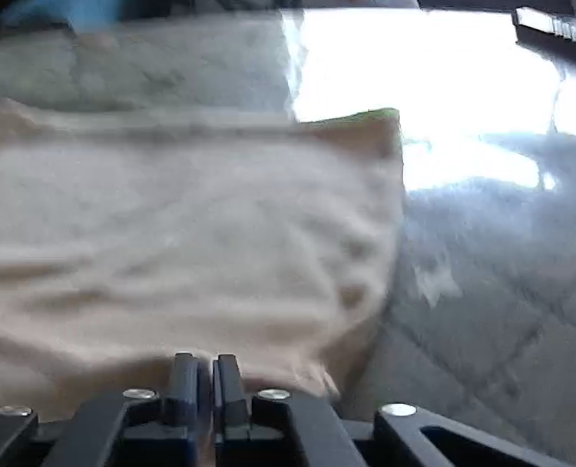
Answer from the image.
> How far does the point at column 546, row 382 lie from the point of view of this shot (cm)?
18.8 centimetres
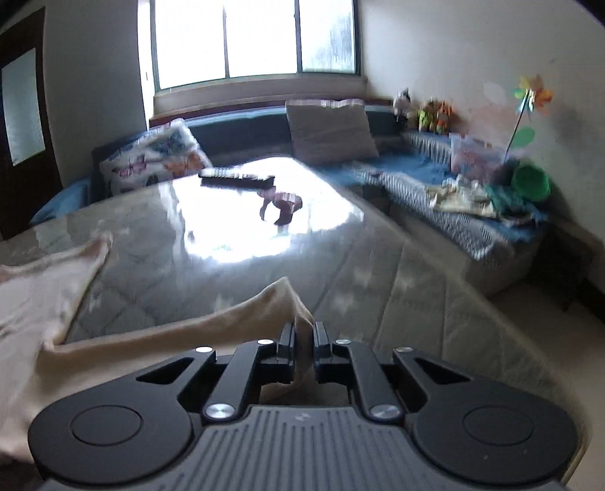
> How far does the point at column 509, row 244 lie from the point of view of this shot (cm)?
88.2 centimetres
